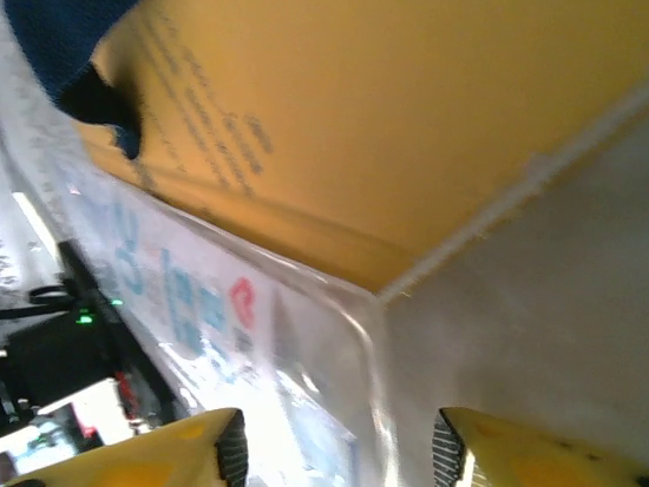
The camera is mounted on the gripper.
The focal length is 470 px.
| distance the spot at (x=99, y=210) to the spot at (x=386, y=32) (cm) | 24 |
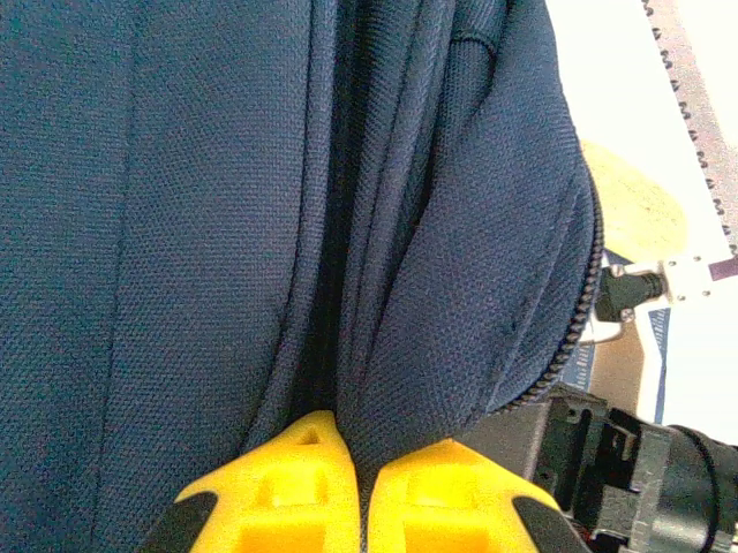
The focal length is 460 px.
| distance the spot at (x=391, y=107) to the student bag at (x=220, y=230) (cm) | 4 |
